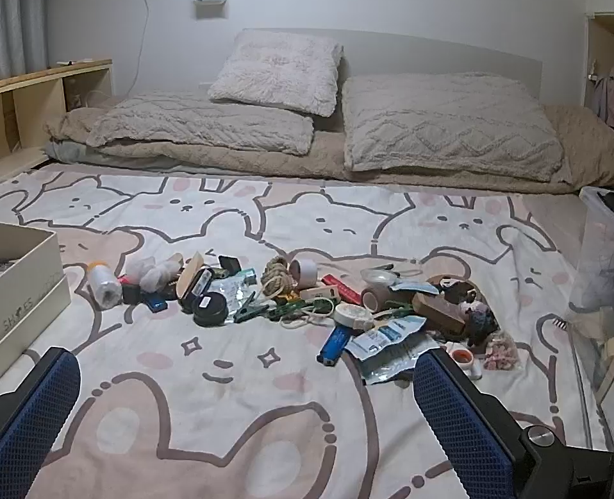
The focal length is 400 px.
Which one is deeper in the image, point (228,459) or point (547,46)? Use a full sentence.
Of point (547,46) and point (228,459), the more remote from the camera is point (547,46).
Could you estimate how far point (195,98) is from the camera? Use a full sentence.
Measured from the camera, point (195,98) is 1.152 m away.
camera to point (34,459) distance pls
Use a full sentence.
Point (34,459) appears at a camera distance of 0.070 m.
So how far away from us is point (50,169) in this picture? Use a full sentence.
The camera sees point (50,169) at a depth of 1.004 m.
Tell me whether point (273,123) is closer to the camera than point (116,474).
no
